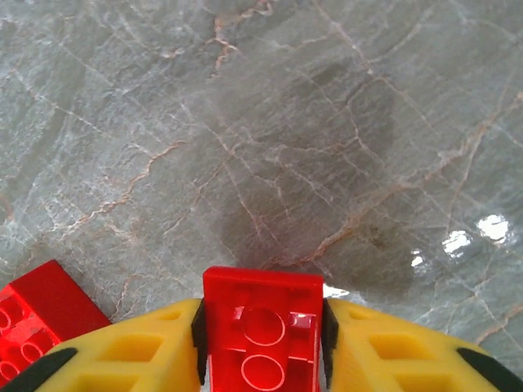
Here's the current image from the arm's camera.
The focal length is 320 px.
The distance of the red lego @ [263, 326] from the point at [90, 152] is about 3.3 inches.
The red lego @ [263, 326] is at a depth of 3.3 inches.
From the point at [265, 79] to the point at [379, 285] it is 2.9 inches.
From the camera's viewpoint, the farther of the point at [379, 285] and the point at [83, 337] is the point at [379, 285].
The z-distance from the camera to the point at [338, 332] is 3.0 inches.
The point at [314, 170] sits 3.8 inches from the camera.
